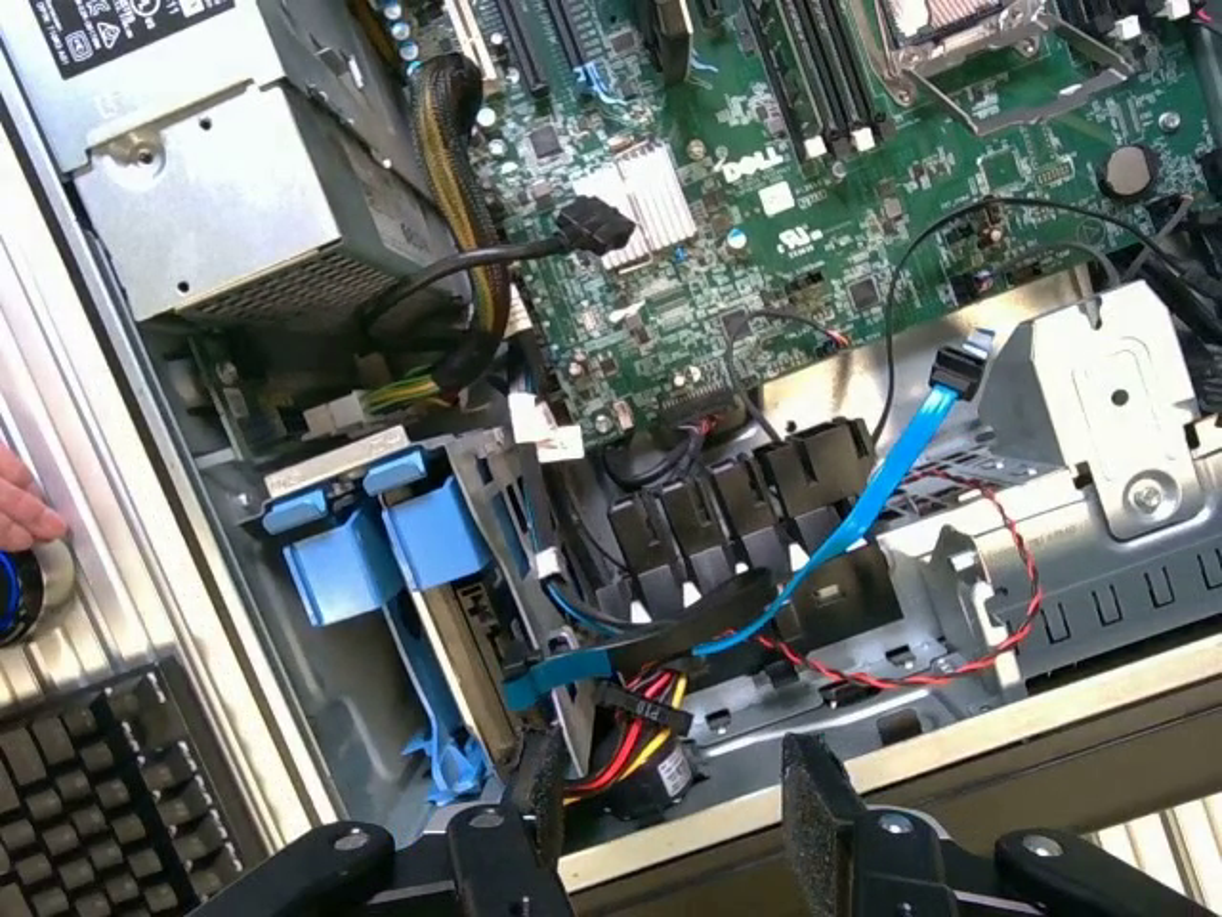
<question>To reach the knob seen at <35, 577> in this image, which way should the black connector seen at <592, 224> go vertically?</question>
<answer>down</answer>
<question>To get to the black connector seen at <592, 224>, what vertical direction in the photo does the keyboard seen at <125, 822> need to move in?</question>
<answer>up</answer>
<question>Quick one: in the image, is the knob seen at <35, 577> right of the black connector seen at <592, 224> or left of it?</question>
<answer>left</answer>
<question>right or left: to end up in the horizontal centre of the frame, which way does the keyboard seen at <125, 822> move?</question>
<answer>right</answer>
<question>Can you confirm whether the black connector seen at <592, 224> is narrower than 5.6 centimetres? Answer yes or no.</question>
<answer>yes</answer>
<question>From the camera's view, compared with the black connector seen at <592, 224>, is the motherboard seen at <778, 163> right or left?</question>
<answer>right</answer>
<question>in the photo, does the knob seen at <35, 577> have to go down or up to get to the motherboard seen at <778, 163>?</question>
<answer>up</answer>
